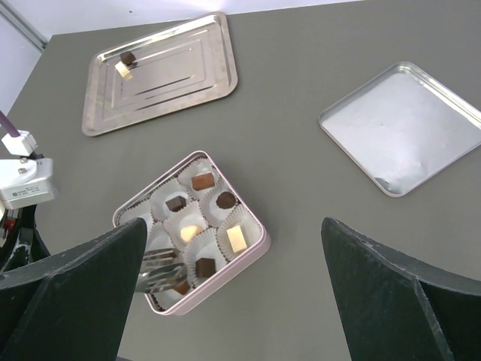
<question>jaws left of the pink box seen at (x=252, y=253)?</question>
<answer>Yes</answer>
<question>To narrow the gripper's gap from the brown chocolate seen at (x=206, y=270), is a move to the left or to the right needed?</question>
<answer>Left</answer>
